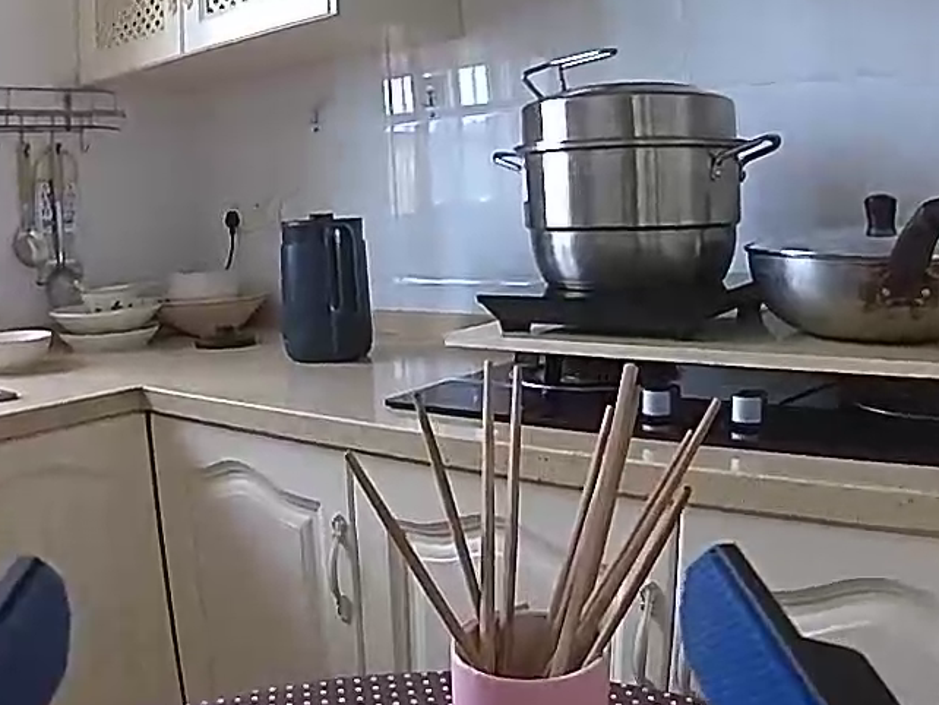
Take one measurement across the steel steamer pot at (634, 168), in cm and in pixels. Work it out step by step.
Physical span ≈ 25.5 cm
Opposite edges: (520, 143), (736, 230)
Span in pixels = sqrt((736 - 520)^2 + (230 - 143)^2) = 233 px
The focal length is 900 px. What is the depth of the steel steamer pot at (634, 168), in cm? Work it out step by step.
Distance from the camera = focal length * physical span / span in pixels = 900 * 25.5 / 233 = 98.5 cm
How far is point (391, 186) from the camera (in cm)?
156.9
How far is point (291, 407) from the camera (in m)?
1.008
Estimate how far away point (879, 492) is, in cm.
58.0
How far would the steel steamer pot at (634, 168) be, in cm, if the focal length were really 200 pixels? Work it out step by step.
Distance from the camera = focal length * physical span / span in pixels = 200 * 25.5 / 233 = 21.9 cm
